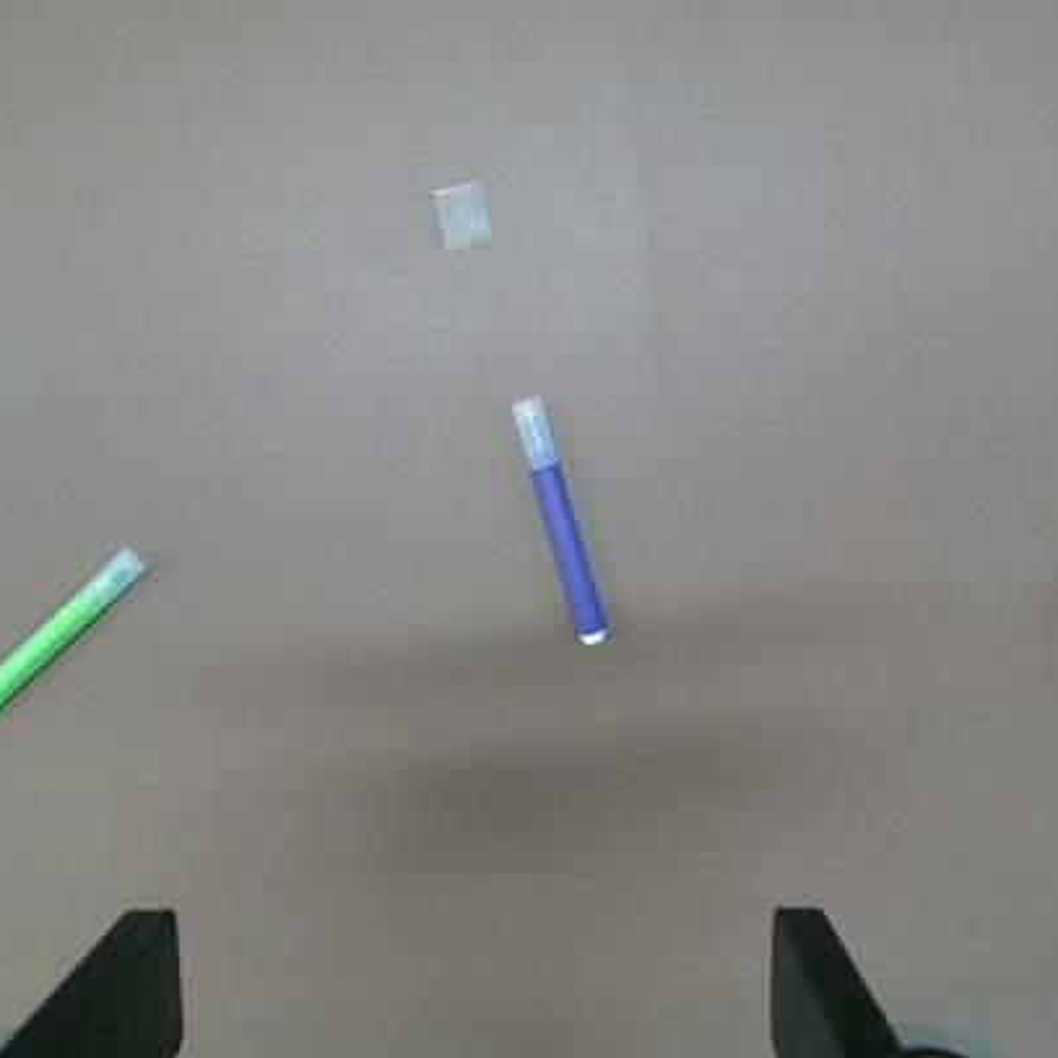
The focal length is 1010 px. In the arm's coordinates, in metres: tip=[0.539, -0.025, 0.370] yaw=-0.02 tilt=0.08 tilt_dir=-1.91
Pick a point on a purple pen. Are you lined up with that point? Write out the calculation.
Purple pen: pixel (565, 521)
Where the gripper would land: (539, 555)
Offset right in the picture ≈ 0.014 m
Offset up in the picture ≈ 0.020 m
Picture right, in the arm's axes = (cos(yaw), sin(yaw)) = (cos(-0.02), sin(-0.02)) = (1.000, -0.020)
Picture up, in the arm's axes = (-sin(yaw), cos(yaw)) = (0.020, 1.000)
Move = offset right * picture right + offset up * picture up = 0.014 * (1.000, -0.020) + 0.020 * (0.020, 1.000) = (0.014, 0.020) m
New position = tip + move = (0.539, -0.025) + (0.014, 0.020) = (0.553, -0.005) m
Distance to move = sqrt(0.014^2 + 0.020^2) = 0.024 m
Lined up (within 0.02 m)? 0.024 >= 0.02, so no
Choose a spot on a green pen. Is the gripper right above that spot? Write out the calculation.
Green pen: pixel (50, 635)
Where the gripper would land: (539, 555)
Offset right in the picture ≈ -0.262 m
Offset up in the picture ≈ -0.037 m
Picture right, in the arm's axes = (cos(yaw), sin(yaw)) = (cos(-0.02), sin(-0.02)) = (1.000, -0.020)
Picture up, in the arm's axes = (-sin(yaw), cos(yaw)) = (0.020, 1.000)
Move = offset right * picture right + offset up * picture up = -0.262 * (1.000, -0.020) + (-0.037) * (0.020, 1.000) = (-0.263, -0.032) m
New position = tip + move = (0.539, -0.025) + (-0.263, -0.032) = (0.276, -0.057) m
Distance to move = sqrt((-0.263)^2 + (-0.032)^2) = 0.265 m
Lined up (within 0.02 m)? 0.265 >= 0.02, so no
